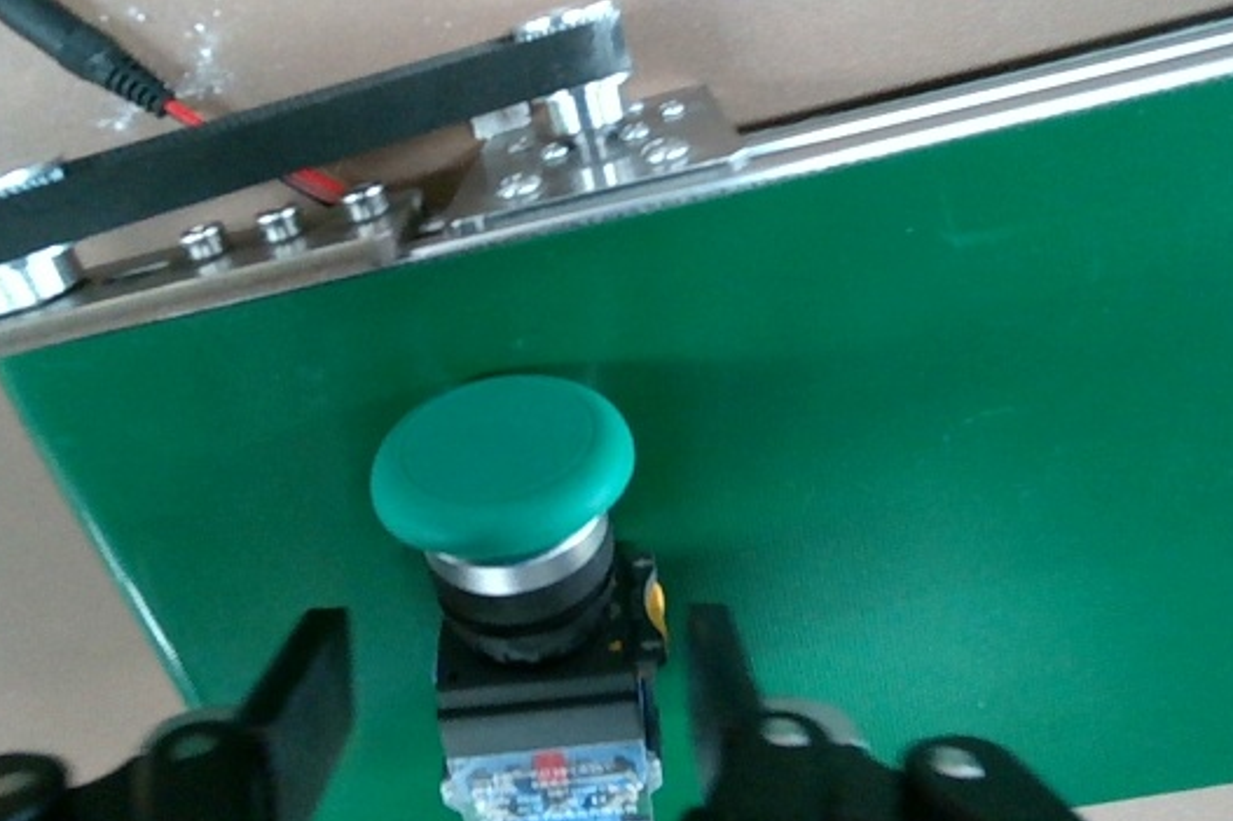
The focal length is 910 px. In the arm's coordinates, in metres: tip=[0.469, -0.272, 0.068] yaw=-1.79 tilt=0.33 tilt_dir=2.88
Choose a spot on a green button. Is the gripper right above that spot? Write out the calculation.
Green button: at (511, 532)
Where the gripper would land: (519, 649)
Gap right in the image ~ 0.003 m
Gap up in the image ~ 0.043 m
Image right, in the arm's axes = (cos(yaw), sin(yaw)) = (cos(-1.79), sin(-1.79)) = (-0.217, -0.976)
Image up, in the arm's axes = (-sin(yaw), cos(yaw)) = (0.976, -0.217)
Move = gap right * image right + gap up * image up = 0.003 * (-0.217, -0.976) + 0.043 * (0.976, -0.217) = (0.041, -0.012) m
Goal = tip + move = (0.469, -0.272) + (0.041, -0.012) = (0.510, -0.284) m
Distance to move = sqrt(0.041**2 + (-0.012)**2) = 0.043 m
Lined up (within 0.02 m)? 0.043 >= 0.02, so no
